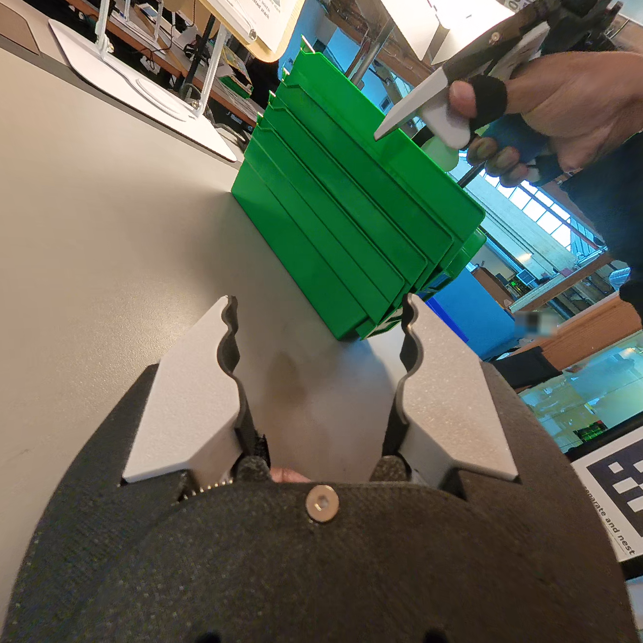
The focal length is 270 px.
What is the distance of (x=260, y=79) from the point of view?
8.936 feet

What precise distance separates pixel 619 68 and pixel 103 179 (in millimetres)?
399

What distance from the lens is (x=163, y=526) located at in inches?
1.87

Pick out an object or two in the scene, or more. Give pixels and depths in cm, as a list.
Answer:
- grey table (104, 243): 18.2 cm
- printed card (616, 494): 55.7 cm
- blue bin (470, 313): 90.1 cm

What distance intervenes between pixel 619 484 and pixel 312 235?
2.656 ft

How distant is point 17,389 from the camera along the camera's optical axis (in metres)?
0.109

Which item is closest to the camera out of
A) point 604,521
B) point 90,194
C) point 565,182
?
point 90,194

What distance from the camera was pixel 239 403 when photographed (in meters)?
0.074

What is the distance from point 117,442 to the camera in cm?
6.5

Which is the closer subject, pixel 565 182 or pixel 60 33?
pixel 565 182

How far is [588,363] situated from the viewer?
4.193m

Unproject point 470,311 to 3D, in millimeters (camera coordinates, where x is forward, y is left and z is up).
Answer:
(901, -496, 32)

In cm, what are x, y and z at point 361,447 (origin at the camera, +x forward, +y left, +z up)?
(22.0, -3.3, -10.3)

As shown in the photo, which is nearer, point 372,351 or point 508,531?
point 508,531

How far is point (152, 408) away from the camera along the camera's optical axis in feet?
0.240

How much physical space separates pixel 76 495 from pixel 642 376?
6.009m

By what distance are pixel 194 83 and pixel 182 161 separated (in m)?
1.509

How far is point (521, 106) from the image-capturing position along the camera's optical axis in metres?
0.214
